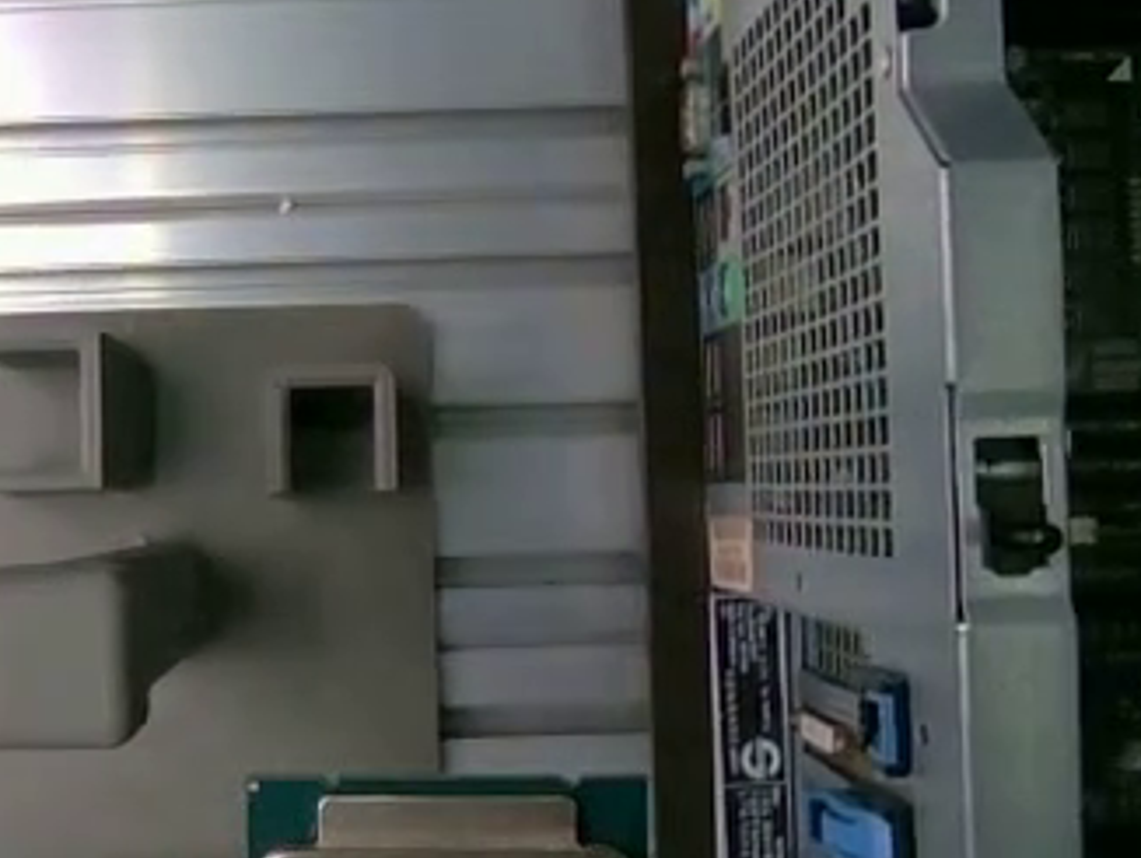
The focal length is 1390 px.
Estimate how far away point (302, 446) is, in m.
0.350
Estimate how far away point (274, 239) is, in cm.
36.9
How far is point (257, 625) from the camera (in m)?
0.363
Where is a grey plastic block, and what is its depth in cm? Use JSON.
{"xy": [68, 646], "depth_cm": 22.3}
